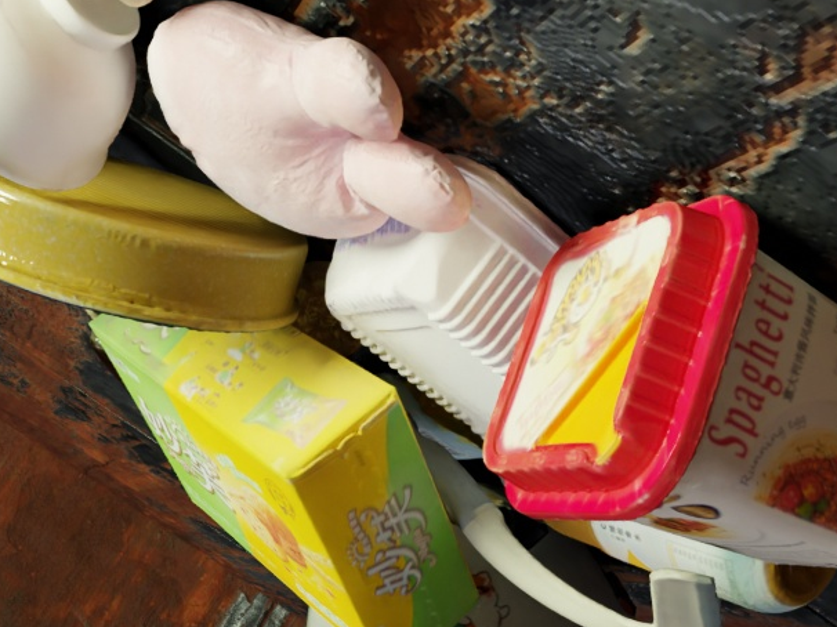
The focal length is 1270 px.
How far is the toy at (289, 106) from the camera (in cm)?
50.2
